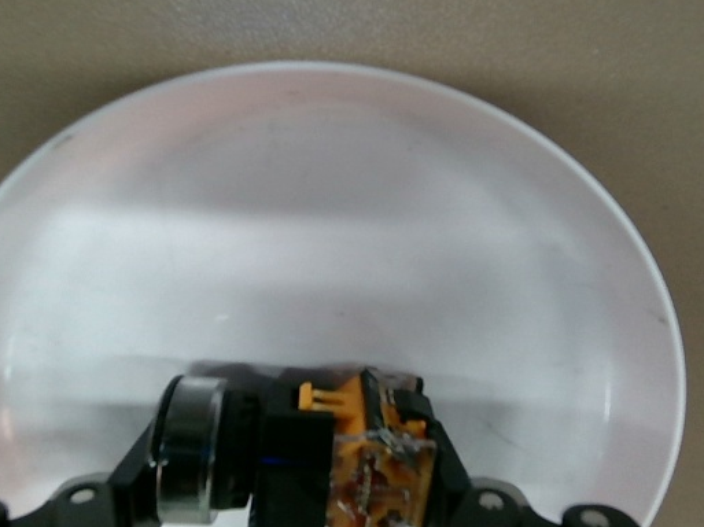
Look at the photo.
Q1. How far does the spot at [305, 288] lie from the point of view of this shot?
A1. 13.6 cm

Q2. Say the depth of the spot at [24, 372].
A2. 13.7 cm

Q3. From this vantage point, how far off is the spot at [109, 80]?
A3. 12.0 cm

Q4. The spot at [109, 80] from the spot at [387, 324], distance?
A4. 9.0 cm

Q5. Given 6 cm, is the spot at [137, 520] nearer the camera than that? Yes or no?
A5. no

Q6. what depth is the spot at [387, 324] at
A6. 14.0 cm

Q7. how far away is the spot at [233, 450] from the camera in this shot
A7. 12.3 cm

